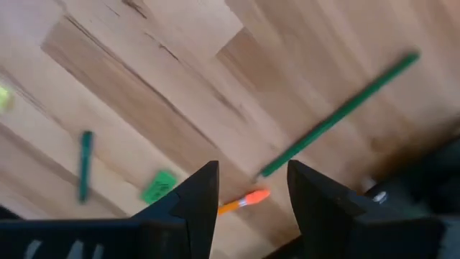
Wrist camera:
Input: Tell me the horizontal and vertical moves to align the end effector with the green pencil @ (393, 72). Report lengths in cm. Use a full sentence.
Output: For a straight-on approach to the green pencil @ (393, 72), shift the end effector 12.0 centimetres right and 3.4 centimetres up.
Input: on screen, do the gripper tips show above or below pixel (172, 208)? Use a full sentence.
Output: In the image, the gripper tips are above pixel (172, 208).
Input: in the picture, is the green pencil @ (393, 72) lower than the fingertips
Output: No.
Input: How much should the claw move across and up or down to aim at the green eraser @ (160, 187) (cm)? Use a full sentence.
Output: The end effector points straight at the green eraser @ (160, 187) after shifting 8.8 centimetres left and 8.5 centimetres down.
